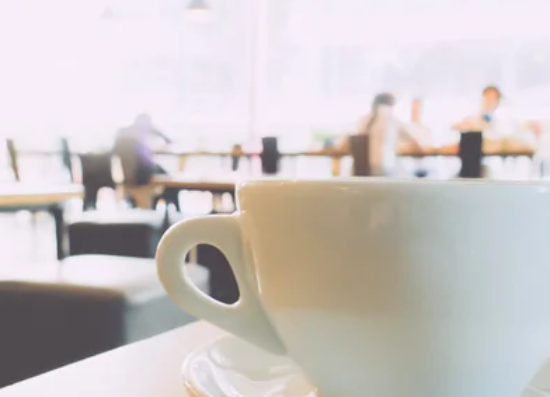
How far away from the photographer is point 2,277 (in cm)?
218

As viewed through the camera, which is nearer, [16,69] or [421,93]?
[421,93]

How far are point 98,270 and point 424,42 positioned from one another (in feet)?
22.1

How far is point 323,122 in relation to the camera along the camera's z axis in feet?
28.6

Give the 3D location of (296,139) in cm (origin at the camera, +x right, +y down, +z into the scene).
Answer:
(26, -72, 889)

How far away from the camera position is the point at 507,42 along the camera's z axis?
26.2 ft

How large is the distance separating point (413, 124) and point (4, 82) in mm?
6485

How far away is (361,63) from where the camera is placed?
28.2ft

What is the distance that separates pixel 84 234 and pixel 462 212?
3409 millimetres

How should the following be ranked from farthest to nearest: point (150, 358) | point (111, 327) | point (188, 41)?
1. point (188, 41)
2. point (111, 327)
3. point (150, 358)

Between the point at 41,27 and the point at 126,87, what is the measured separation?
1.68m

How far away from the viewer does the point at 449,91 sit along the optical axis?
27.2 feet

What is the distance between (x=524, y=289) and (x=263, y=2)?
8894 mm

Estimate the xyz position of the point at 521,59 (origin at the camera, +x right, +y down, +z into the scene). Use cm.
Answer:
(267, -151, 803)

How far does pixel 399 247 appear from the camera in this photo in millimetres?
318

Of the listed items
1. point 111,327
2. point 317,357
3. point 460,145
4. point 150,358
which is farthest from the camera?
point 460,145

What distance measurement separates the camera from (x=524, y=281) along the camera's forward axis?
328 mm

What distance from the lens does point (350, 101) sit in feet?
28.5

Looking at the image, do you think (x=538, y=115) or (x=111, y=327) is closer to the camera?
(x=111, y=327)

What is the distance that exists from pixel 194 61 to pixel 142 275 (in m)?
7.52

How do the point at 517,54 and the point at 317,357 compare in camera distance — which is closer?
the point at 317,357

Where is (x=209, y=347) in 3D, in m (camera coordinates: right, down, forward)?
(-0.04, 0.09, 0.45)

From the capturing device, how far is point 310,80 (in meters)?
8.76
